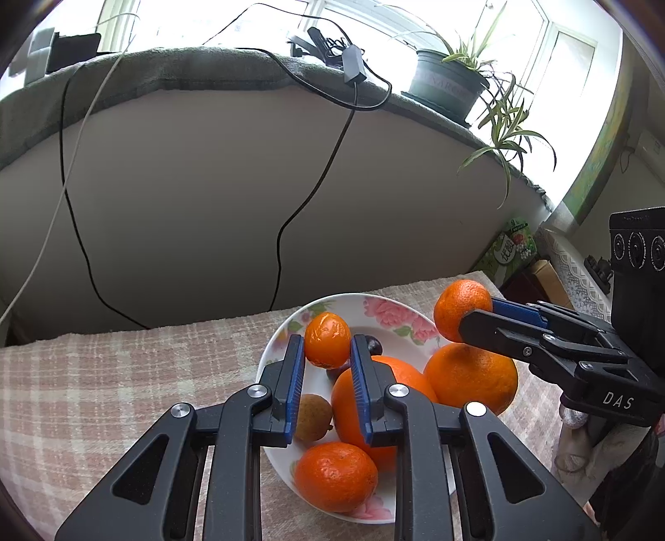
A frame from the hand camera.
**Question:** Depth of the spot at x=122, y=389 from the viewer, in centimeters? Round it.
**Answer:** Around 12 cm.

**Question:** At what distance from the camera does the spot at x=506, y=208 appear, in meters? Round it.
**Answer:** Close to 0.57 m.

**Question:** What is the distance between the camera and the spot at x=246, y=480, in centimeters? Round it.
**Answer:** That's 4 cm.

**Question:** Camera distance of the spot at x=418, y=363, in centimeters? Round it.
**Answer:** About 21 cm from the camera.

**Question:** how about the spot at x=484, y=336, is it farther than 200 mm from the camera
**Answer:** no

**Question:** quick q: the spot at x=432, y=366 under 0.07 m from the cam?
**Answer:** no

